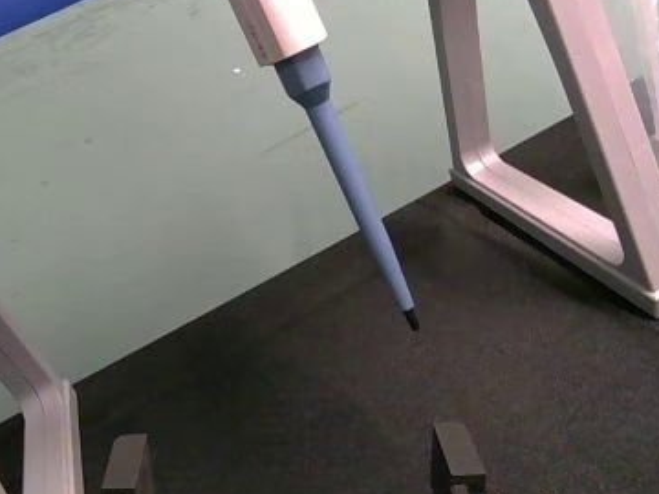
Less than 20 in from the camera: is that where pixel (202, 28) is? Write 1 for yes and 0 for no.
0

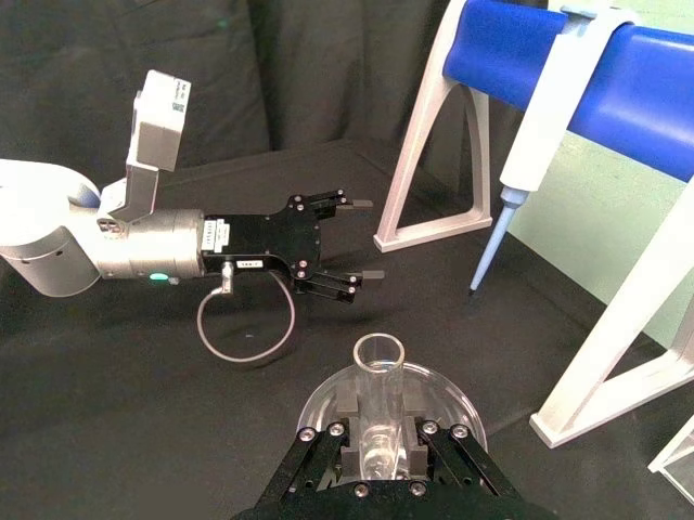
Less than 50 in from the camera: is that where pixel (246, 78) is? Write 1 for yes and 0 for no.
1

